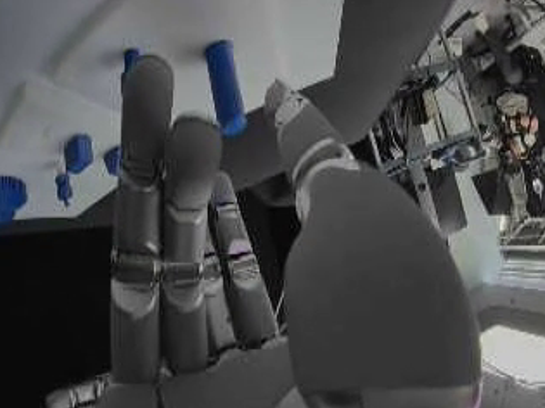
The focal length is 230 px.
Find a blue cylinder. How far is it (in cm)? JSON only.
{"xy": [229, 108], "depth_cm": 11.5}
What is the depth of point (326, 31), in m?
0.149
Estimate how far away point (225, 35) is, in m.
0.117
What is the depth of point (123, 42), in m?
0.087
